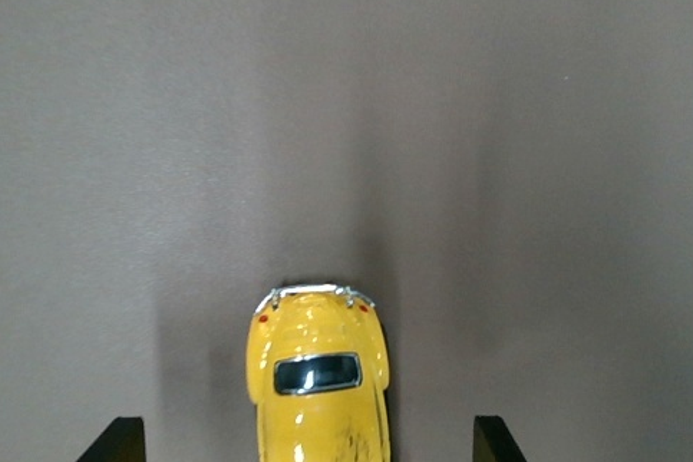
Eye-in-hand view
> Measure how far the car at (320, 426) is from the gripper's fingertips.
0.2 in
